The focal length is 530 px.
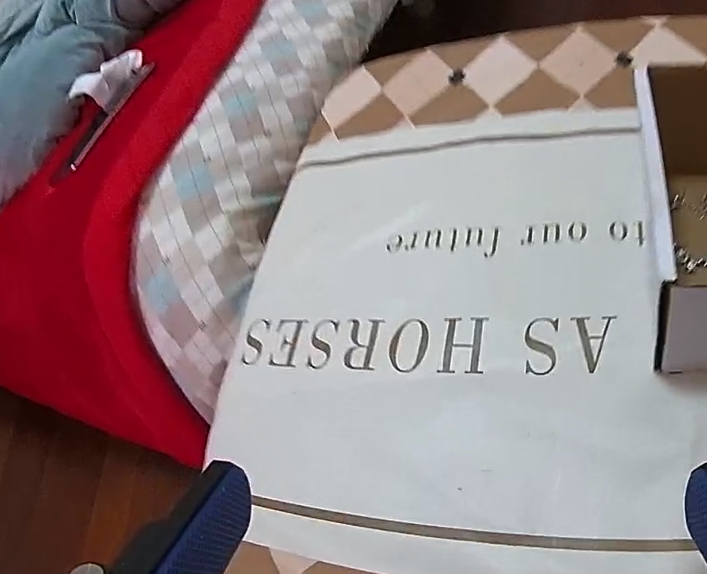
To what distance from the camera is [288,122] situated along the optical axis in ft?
1.505

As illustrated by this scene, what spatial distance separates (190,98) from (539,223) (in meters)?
0.344

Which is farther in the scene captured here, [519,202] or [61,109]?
[61,109]

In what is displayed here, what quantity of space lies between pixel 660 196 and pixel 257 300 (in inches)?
9.34

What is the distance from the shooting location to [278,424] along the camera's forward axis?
270 millimetres

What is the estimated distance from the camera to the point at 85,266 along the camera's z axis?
1.258ft

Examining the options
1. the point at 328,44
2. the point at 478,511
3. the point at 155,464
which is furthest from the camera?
the point at 155,464

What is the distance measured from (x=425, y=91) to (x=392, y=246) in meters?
0.143

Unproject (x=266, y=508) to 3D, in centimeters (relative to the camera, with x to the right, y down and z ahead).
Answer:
(-4.7, 10.9, 24.6)

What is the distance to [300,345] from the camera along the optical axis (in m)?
0.292

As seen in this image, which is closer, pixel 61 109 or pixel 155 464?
pixel 61 109

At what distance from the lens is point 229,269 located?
385 mm

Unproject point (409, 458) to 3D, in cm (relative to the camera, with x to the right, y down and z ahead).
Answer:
(2.3, 7.6, 22.8)

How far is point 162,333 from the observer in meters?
0.388

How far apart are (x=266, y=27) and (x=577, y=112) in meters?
0.375

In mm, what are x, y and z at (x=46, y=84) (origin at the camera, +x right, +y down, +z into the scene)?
(-385, -240, 531)

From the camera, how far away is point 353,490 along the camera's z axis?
9.09 inches

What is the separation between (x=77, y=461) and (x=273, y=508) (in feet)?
3.251

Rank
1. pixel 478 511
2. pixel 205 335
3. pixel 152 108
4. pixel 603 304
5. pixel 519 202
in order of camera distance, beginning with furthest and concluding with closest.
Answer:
pixel 152 108, pixel 205 335, pixel 519 202, pixel 603 304, pixel 478 511

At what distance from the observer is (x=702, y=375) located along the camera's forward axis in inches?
7.25

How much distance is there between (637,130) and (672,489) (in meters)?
0.206

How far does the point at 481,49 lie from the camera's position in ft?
1.224

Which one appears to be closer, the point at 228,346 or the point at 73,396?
the point at 228,346
